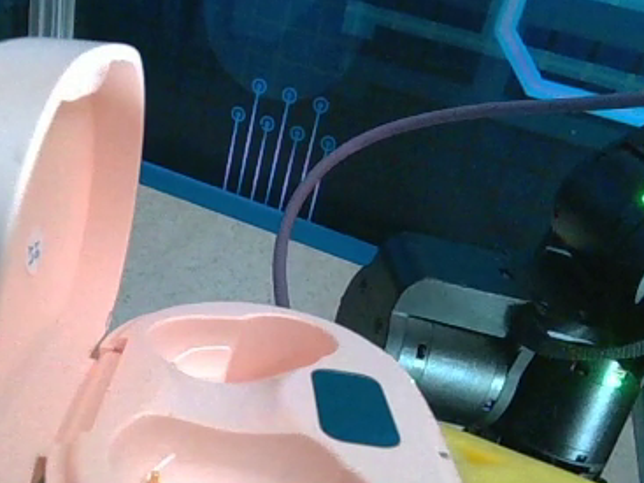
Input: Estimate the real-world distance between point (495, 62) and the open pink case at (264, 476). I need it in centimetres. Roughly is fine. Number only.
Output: 64
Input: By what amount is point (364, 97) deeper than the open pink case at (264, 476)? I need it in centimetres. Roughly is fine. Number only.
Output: 64
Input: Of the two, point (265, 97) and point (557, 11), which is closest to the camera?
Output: point (557, 11)
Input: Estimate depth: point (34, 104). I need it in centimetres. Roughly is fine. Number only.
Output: 6
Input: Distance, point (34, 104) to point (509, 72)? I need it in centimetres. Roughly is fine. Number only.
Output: 65
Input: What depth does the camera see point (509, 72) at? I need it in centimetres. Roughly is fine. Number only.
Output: 66
